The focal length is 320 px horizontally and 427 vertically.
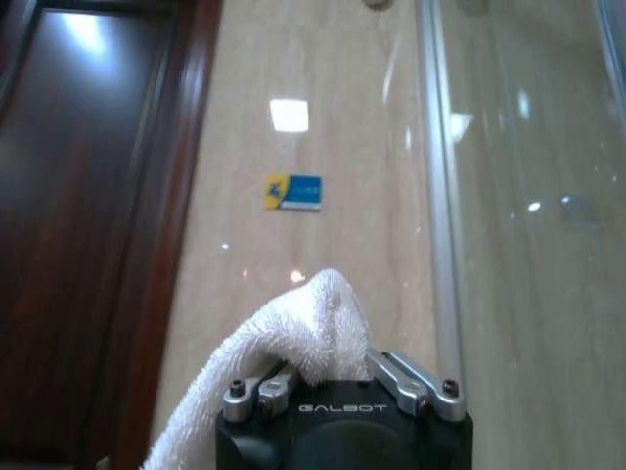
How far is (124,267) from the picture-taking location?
2.413 ft

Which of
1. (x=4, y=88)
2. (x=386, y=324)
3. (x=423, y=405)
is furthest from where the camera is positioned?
(x=4, y=88)

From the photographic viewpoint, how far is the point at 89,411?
0.648m

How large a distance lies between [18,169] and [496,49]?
4.048 ft

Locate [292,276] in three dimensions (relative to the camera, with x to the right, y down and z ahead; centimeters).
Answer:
(-4.8, 5.6, 62.6)

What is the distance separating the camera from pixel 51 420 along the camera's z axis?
2.115 feet

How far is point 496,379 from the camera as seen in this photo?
1.846 feet

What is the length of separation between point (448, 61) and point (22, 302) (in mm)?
1083

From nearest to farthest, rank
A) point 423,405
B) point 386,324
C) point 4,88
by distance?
point 423,405 → point 386,324 → point 4,88

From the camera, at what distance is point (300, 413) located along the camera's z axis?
123 mm

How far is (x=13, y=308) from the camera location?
711 millimetres

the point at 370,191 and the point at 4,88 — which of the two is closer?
the point at 370,191

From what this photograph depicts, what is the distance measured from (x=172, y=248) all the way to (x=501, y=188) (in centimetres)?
68.6

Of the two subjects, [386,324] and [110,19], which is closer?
[386,324]

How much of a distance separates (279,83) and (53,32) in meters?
0.753

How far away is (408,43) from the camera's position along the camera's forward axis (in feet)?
2.572

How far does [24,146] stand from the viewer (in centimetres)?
83.2

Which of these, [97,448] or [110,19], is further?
[110,19]

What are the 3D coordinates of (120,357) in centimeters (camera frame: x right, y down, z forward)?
(-42.6, 19.4, 67.8)

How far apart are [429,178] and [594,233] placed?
0.341 metres

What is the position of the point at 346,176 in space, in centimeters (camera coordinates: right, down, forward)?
(6.4, -10.0, 68.7)

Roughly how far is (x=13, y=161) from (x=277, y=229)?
744mm

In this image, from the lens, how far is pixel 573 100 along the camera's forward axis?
2.378 ft
